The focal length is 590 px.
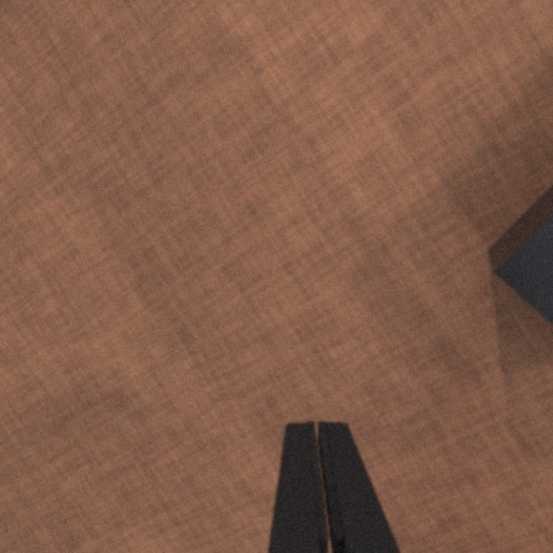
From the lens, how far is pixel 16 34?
204 mm

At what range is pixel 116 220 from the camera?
0.209 metres

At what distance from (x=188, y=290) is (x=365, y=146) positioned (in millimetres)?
79

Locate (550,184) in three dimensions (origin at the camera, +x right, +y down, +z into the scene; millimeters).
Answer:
(79, -26, 165)

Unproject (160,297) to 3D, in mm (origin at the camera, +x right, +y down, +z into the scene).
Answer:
(-41, 7, 211)

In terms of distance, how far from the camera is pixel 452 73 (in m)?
0.166

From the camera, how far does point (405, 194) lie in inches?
6.99

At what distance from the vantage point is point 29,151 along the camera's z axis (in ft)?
0.699

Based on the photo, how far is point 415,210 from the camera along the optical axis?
0.178 m

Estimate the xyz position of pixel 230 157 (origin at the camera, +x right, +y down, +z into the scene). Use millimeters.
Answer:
(-15, -39, 191)

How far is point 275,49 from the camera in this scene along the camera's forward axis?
0.589ft

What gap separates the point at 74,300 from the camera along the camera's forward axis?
0.221 meters

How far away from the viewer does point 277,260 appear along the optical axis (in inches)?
7.66
